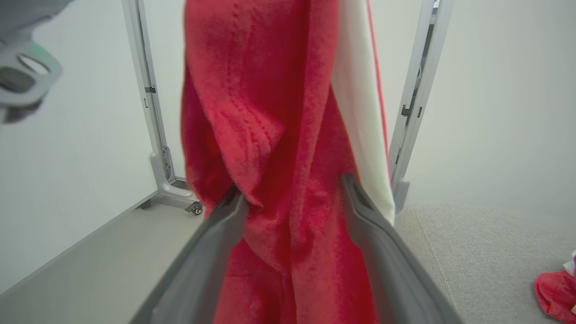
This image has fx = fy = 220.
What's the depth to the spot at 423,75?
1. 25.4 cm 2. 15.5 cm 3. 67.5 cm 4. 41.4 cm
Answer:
3
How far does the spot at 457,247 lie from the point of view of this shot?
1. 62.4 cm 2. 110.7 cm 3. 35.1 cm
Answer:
3
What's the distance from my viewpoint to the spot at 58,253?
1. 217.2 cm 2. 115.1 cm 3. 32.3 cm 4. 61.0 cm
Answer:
4
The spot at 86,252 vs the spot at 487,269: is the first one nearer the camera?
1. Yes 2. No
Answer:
2
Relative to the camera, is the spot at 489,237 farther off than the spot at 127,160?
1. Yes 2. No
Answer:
2
